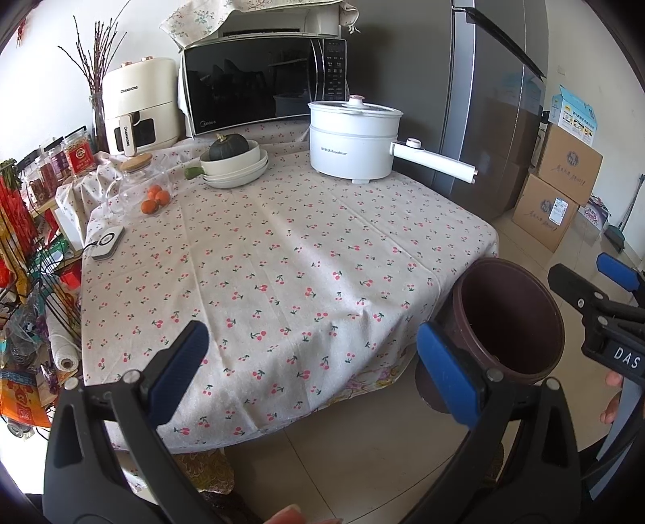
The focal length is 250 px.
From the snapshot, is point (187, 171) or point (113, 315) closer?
point (113, 315)

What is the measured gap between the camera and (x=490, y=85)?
430mm

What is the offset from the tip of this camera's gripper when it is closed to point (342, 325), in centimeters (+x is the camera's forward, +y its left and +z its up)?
(14.2, -3.5, -4.7)

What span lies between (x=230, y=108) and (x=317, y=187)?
31.2cm

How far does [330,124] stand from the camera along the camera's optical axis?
49.0cm

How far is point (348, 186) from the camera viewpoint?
21.81 inches

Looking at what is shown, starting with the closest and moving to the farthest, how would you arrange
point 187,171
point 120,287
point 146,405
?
point 146,405 < point 120,287 < point 187,171

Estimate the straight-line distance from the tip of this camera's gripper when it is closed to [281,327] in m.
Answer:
0.164

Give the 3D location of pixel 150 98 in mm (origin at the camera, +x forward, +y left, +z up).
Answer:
(470, 440, 422)

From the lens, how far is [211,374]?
0.750 ft

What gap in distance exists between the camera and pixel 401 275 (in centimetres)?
32.6

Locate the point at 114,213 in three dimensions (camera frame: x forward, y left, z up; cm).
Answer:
(48.1, 50.5, 10.3)

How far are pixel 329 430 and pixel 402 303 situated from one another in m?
0.349

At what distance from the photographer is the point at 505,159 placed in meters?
0.696

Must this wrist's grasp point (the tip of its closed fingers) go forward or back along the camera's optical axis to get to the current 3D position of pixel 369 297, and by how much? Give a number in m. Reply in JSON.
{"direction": "forward", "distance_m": 0.164}

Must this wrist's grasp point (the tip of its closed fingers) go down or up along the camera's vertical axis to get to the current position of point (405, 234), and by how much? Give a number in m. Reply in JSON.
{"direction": "up", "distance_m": 0.068}

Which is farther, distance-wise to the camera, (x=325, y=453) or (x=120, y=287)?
(x=325, y=453)

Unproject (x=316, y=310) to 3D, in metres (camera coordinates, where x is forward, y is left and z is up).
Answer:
(0.301, -0.006, -0.070)

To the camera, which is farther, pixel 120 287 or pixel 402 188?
pixel 402 188

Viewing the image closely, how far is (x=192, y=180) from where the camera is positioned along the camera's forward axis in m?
0.587

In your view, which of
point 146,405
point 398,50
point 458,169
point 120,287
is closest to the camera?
point 146,405

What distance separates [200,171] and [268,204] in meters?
0.204

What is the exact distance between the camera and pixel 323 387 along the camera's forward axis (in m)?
0.266

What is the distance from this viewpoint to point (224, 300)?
1.018 feet

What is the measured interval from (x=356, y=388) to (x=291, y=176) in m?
0.488

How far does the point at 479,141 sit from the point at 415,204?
34.5 centimetres

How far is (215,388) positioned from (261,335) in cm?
8.3
